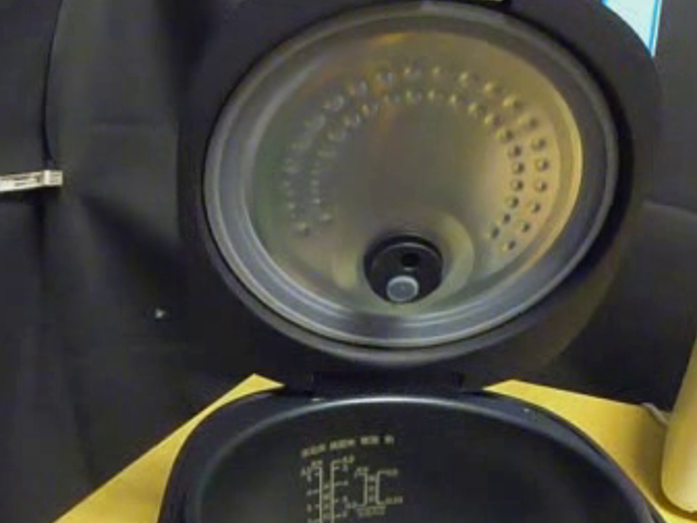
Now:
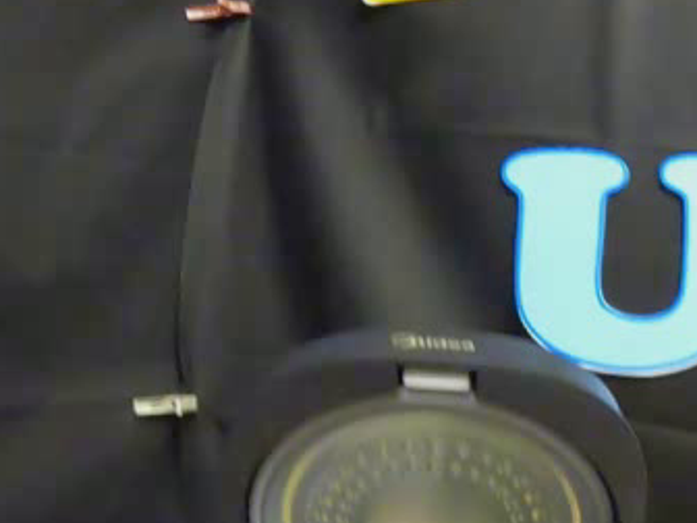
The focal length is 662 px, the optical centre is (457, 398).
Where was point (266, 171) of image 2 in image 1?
out of view
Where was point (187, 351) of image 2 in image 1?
[55, 125]
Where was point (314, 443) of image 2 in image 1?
[295, 70]
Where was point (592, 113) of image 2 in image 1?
out of view
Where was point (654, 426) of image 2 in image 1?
hidden
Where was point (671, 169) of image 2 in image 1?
out of view
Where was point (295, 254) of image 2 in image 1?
[178, 24]
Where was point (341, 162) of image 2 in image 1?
out of view
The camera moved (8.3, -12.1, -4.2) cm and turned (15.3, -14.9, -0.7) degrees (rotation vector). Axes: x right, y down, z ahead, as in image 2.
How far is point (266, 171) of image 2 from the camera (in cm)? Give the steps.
Match in image 1: out of view, so can't triangulate
Estimated depth ≈ 97.2 cm
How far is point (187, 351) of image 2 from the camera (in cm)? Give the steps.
Match in image 1: (55, 125)
Lens distortion: too large to triangulate
Estimated depth ≈ 98.4 cm
